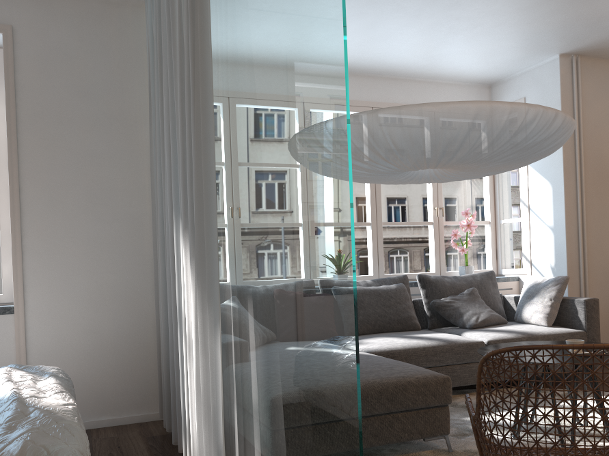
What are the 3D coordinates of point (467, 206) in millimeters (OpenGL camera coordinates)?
(14401, 1890, -53436)

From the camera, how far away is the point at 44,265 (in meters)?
3.81

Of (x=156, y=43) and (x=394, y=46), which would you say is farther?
(x=394, y=46)

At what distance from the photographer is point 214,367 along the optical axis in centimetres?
236

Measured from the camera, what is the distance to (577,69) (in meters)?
5.51

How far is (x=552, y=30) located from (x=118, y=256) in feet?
12.3

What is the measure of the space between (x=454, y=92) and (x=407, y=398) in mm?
4065

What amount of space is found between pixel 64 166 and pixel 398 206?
169 ft

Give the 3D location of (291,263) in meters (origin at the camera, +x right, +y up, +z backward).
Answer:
(-0.04, -0.11, -1.81)

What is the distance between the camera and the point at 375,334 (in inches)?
183

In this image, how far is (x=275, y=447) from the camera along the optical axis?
6.52 feet

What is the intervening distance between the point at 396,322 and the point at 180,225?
90.6 inches

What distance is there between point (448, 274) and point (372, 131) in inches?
143

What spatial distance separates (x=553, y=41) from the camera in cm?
512

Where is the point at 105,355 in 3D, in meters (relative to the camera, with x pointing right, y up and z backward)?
(-1.29, -0.83, -3.90)

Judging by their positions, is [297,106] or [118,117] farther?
[118,117]

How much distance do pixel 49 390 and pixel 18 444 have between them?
0.93 m

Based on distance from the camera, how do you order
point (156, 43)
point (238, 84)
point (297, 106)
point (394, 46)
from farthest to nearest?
point (394, 46) → point (156, 43) → point (238, 84) → point (297, 106)

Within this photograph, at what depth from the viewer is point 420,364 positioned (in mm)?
4058

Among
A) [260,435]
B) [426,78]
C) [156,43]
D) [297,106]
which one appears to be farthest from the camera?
[426,78]

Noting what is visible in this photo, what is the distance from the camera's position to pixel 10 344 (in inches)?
146

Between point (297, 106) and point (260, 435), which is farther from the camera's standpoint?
point (260, 435)

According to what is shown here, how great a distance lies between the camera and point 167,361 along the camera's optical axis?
3.49 m
